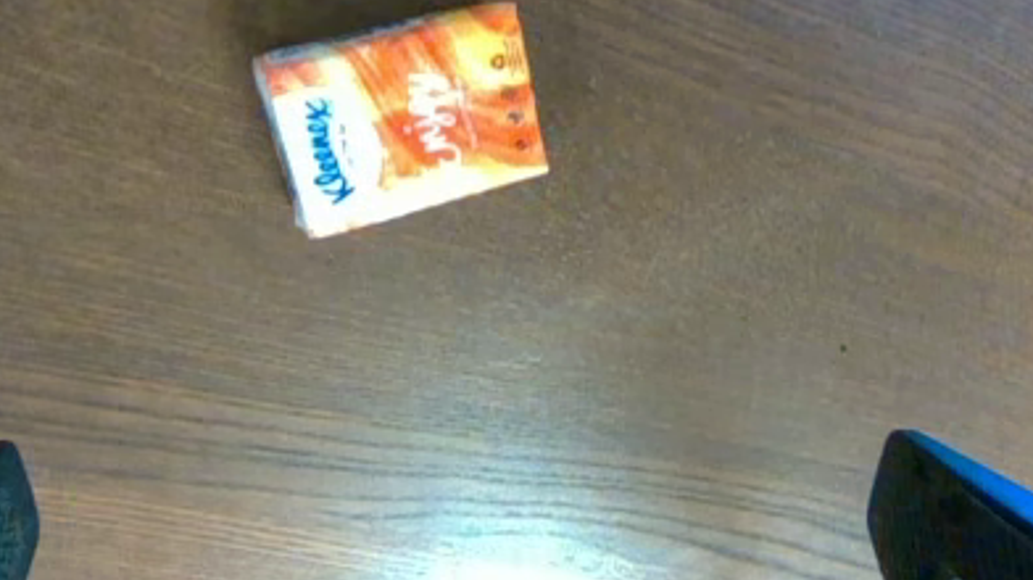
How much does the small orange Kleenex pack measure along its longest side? about 7.3 cm
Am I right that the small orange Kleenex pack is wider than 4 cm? yep
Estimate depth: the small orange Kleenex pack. about 24.0 cm
